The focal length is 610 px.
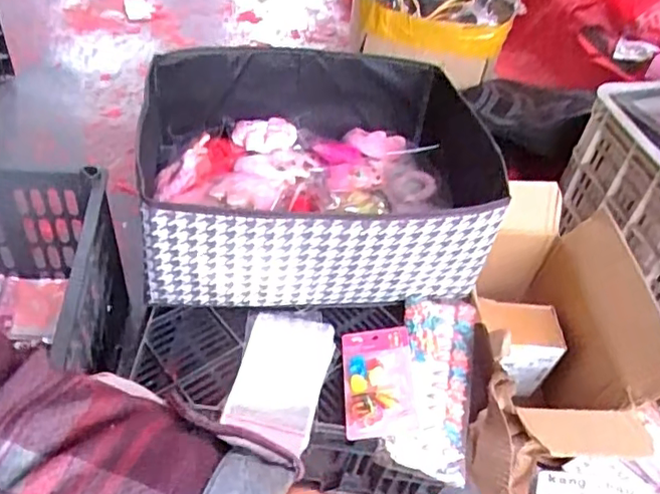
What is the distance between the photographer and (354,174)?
0.846 m

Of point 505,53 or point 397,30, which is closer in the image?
point 397,30

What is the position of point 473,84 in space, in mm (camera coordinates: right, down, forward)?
(282, -319, 1217)

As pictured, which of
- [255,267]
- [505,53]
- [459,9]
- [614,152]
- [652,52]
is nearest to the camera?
[255,267]

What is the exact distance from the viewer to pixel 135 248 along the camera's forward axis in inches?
43.14

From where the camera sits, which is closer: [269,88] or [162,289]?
[162,289]

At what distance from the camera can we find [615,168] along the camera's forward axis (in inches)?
38.80

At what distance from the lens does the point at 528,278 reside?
970 millimetres

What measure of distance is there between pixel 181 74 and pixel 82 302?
0.327 metres

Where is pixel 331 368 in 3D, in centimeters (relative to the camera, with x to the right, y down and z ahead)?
(0.1, 14.5, 71.7)

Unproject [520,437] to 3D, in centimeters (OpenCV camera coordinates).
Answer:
(21.5, 21.5, 68.8)

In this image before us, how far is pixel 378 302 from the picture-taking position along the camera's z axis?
0.776m

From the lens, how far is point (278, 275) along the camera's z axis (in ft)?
2.265

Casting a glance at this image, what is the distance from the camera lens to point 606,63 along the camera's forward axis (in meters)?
1.411

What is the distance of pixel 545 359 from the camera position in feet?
2.794

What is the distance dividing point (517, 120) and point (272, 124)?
52.0 cm

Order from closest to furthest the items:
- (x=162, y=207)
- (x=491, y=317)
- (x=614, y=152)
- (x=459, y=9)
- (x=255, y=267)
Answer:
(x=162, y=207), (x=255, y=267), (x=491, y=317), (x=614, y=152), (x=459, y=9)

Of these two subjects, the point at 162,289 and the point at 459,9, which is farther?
the point at 459,9

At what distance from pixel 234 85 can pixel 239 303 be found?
0.315 meters

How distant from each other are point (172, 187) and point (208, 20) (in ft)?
3.803

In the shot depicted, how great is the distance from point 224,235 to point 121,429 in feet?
1.288

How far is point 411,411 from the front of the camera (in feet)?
2.149

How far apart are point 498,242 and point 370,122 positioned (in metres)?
0.260
